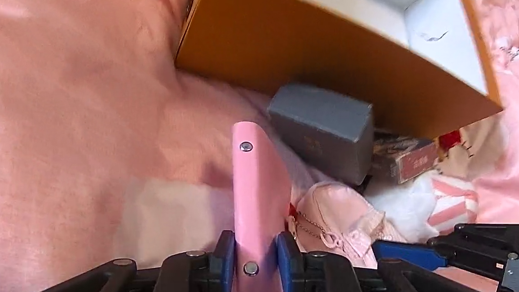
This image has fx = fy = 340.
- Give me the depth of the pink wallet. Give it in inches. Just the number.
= 5.9
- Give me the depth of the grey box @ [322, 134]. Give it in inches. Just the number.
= 9.2
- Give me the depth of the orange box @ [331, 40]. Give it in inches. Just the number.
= 8.4
